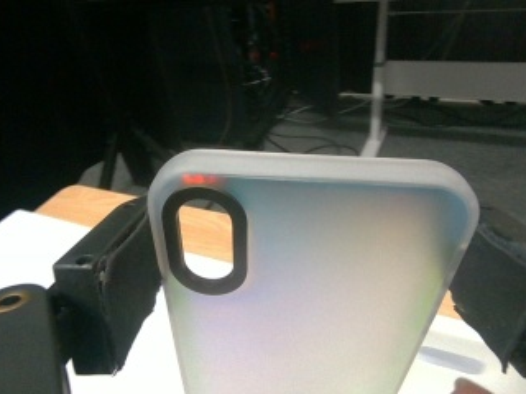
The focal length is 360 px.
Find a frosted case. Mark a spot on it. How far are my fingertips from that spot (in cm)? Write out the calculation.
Where the fingertips would meet: pixel (292, 217), depth ≈ 11.2 cm
Frosted case: pixel (318, 278), depth ≈ 8.0 cm
Forward = object depth - fingertip depth = 8.0 - 11.2 = -3.2 cm
Right of the fingertips ≈ 0.3 cm
Down from the fingertips ≈ 1.2 cm
Total distance = √(forward² + right² + down²) = √((-3.2)² + 0.3² + 1.2²) = 3.4 cm
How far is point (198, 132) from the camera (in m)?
1.60
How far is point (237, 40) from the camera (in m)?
1.75
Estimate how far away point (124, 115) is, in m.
1.48
